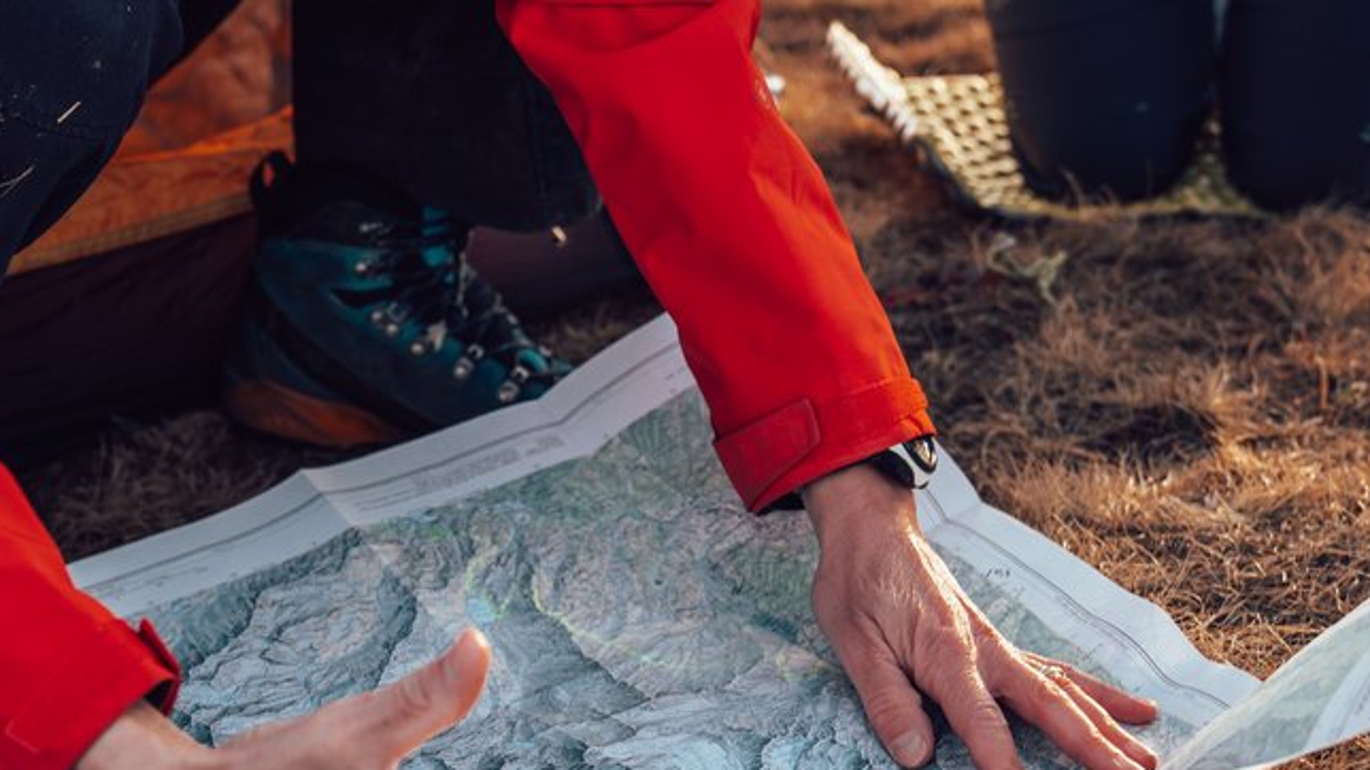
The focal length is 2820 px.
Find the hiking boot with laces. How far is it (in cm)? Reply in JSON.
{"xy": [371, 326], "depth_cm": 143.0}
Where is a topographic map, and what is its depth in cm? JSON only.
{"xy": [624, 673], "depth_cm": 120.3}
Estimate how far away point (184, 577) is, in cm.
129.3
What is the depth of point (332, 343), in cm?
144.7
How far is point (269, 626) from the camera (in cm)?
126.5
